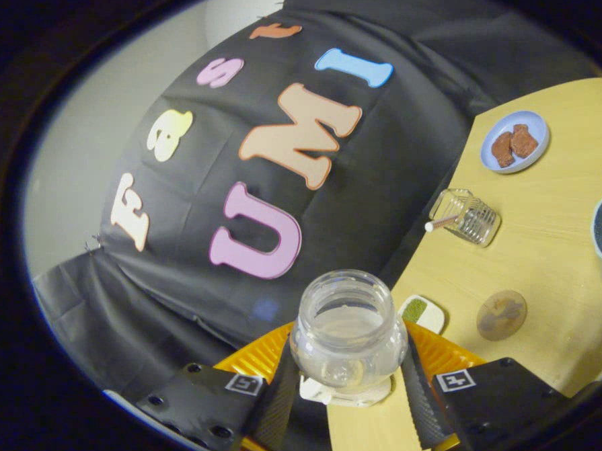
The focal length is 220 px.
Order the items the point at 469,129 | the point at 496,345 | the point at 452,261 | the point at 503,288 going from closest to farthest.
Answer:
the point at 496,345
the point at 503,288
the point at 452,261
the point at 469,129

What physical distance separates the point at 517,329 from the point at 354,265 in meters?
0.52

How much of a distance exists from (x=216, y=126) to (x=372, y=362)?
85.3cm

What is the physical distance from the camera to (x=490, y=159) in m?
0.36

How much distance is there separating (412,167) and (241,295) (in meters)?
0.74

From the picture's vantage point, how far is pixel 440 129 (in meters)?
0.60

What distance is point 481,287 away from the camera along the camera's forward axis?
25.0 centimetres

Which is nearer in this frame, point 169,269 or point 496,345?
point 496,345

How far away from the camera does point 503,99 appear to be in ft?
1.77

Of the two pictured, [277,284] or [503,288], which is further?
[277,284]

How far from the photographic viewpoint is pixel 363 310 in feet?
0.34

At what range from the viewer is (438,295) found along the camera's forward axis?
1.117 ft

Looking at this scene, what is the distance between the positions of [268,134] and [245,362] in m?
0.71

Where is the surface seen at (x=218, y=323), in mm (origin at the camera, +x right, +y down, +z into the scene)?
(-330, 400, 707)

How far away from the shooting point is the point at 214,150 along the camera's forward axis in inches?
27.16

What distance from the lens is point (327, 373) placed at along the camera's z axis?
0.294 ft

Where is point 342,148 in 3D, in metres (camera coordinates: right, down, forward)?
(0.115, -0.276, 0.639)

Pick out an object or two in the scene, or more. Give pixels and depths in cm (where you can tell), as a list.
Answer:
- ribbed clear glass (467, 216)
- clear glass bottle (348, 333)
- blue plate (515, 141): 28.0 cm
- small white dish (422, 312): 33.7 cm
- round brown coaster (501, 314): 18.0 cm
- wooden table (562, 269)
